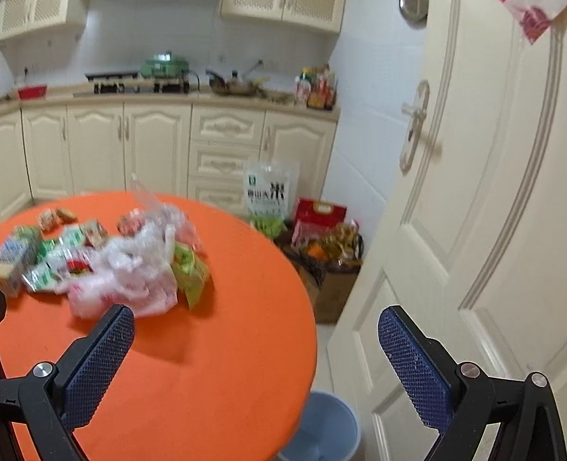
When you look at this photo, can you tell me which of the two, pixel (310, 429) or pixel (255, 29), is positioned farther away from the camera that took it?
pixel (255, 29)

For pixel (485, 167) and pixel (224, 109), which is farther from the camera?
pixel (224, 109)

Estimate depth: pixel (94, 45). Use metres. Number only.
1.47

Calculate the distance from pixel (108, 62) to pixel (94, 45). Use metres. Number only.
0.20

